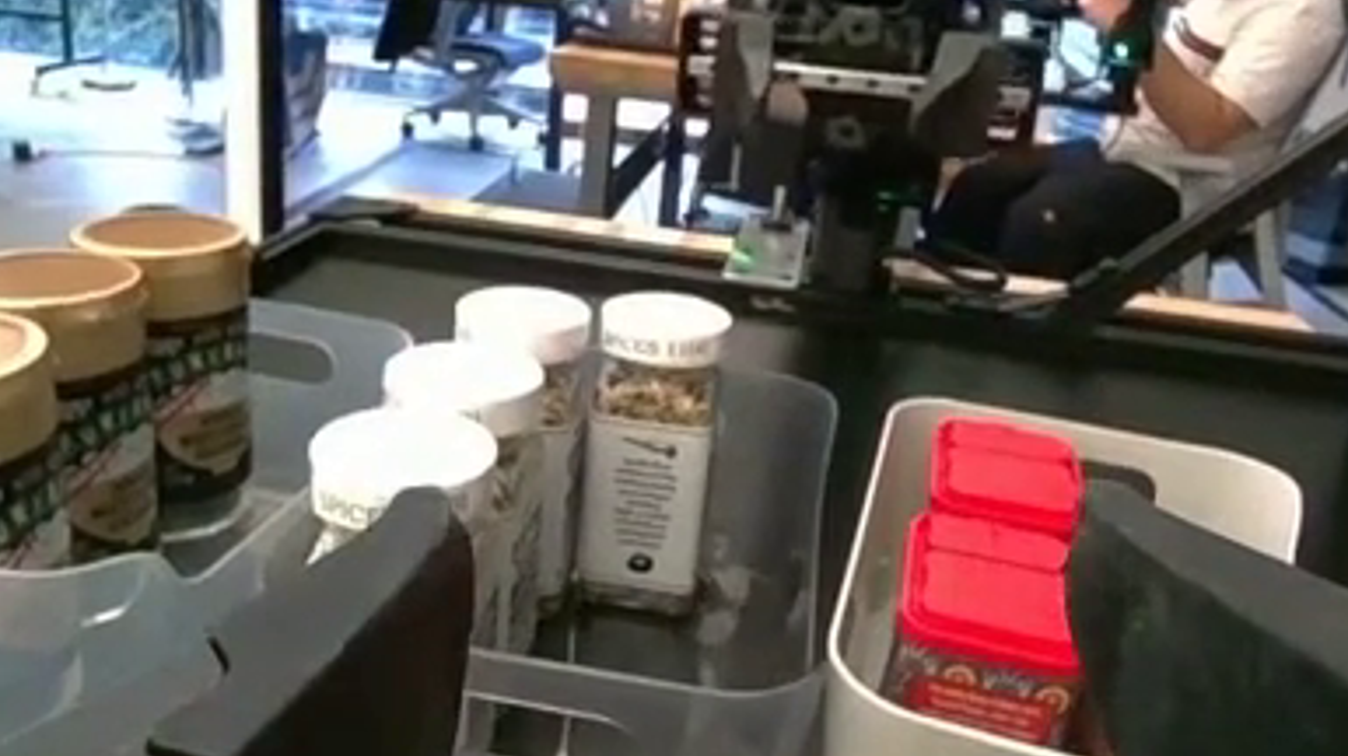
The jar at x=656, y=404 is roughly 1.6 in across.
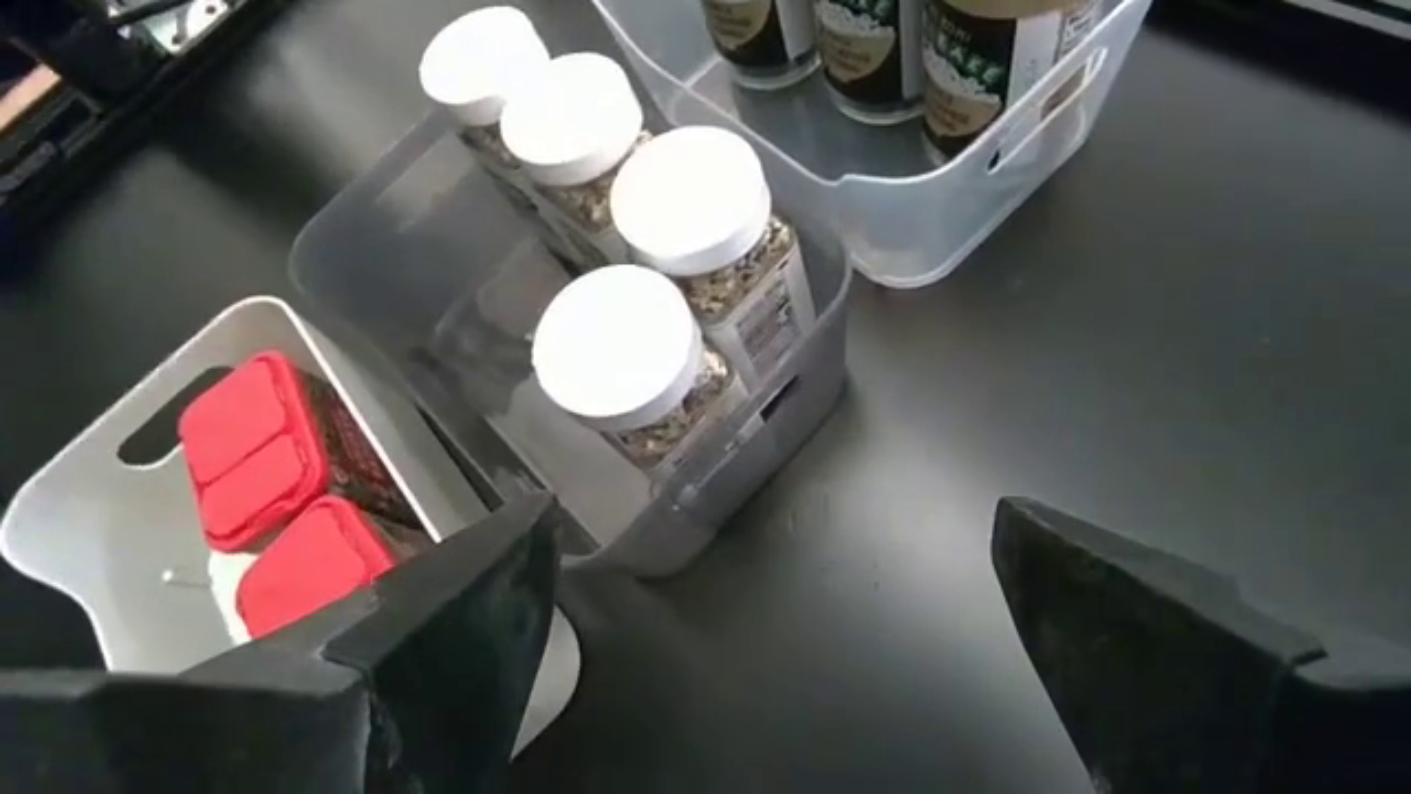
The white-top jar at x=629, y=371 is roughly 2.2 in across.
